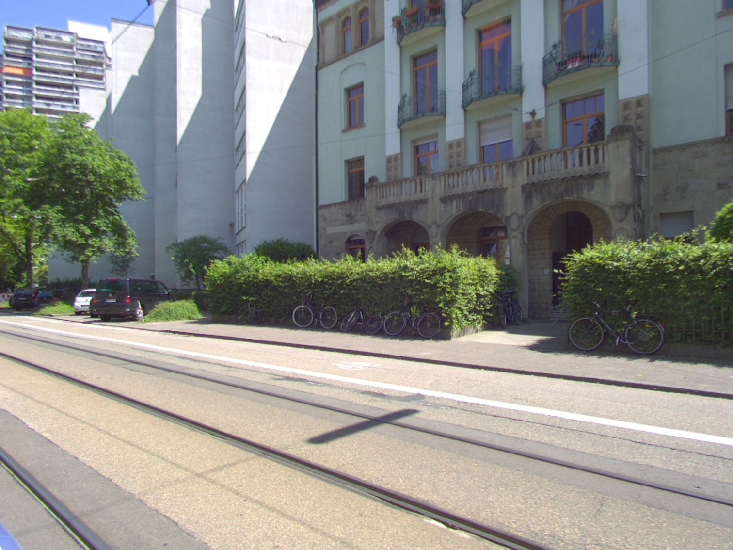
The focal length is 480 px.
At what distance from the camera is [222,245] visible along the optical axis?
3254 centimetres

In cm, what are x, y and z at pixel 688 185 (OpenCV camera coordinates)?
(930, -252, 1402)

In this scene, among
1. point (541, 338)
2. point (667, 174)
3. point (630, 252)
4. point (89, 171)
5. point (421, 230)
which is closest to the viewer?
point (630, 252)

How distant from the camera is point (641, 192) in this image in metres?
14.2

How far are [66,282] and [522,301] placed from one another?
174 ft

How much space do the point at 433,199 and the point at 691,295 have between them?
9.72 meters

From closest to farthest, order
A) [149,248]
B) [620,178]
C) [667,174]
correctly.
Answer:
1. [620,178]
2. [667,174]
3. [149,248]

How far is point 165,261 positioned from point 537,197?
32386mm

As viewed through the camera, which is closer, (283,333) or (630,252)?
(630,252)

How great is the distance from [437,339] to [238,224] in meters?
23.6

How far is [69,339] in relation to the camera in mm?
14230

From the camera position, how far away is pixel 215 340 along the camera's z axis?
1392cm

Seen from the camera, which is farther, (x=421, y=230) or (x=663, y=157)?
(x=421, y=230)

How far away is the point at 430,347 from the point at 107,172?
25032 millimetres

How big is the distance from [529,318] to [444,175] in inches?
224

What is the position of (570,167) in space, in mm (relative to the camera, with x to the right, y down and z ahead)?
(5965, -3054, 14184)

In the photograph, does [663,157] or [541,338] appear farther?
[663,157]

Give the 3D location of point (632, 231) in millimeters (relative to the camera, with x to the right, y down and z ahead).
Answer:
(7242, -1164, 13223)

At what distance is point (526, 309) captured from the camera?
1524 centimetres

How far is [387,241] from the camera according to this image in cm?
2085

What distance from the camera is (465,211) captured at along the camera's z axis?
16.7 metres

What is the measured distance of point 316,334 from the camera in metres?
14.1

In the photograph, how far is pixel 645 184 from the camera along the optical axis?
14.3 metres
